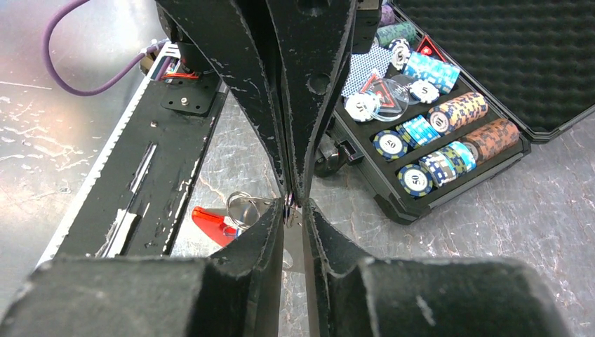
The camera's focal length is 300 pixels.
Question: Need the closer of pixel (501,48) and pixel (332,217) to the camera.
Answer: Pixel (332,217).

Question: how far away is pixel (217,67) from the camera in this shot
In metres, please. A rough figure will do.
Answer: Roughly 0.10 m.

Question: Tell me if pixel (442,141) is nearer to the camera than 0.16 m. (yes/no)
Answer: no

